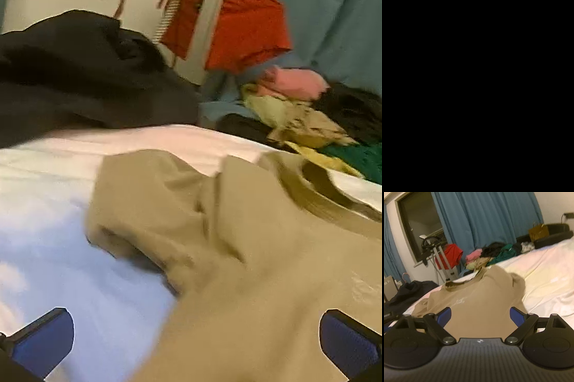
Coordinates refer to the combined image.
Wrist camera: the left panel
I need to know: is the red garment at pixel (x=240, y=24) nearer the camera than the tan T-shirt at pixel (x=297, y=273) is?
no

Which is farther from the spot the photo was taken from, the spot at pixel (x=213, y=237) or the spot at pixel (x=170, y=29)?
the spot at pixel (x=170, y=29)

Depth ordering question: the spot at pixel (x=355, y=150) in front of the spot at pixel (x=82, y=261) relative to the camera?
no

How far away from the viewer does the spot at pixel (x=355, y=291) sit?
about 12.7 inches

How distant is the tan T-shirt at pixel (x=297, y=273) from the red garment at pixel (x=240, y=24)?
about 36.9 inches

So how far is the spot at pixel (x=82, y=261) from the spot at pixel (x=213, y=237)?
about 4.4 inches

